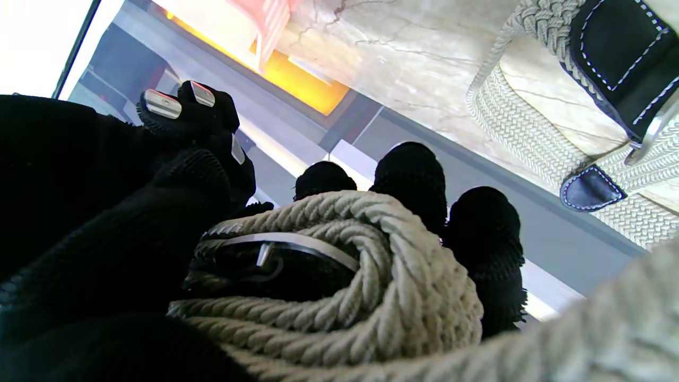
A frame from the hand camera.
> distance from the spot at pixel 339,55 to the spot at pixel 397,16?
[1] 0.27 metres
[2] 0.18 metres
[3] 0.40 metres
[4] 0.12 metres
[2]
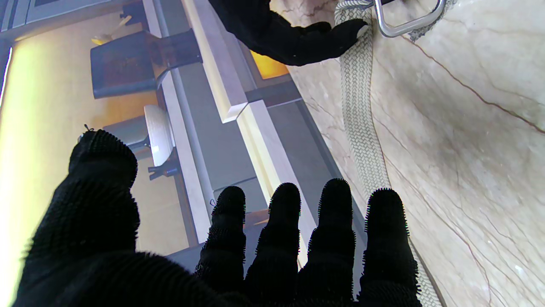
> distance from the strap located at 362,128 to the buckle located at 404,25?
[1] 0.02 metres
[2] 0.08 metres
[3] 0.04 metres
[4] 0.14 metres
[4]
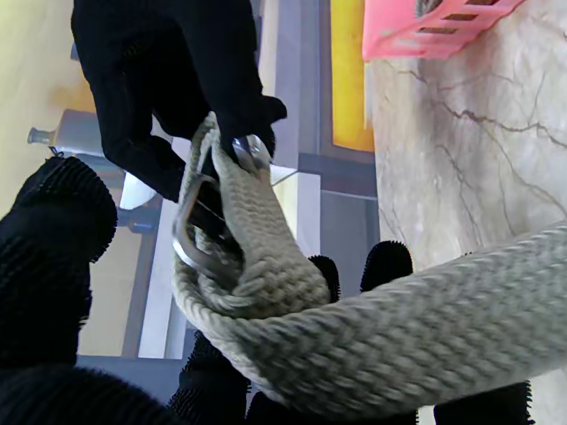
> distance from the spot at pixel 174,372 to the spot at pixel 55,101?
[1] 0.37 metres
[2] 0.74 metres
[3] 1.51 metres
[1]
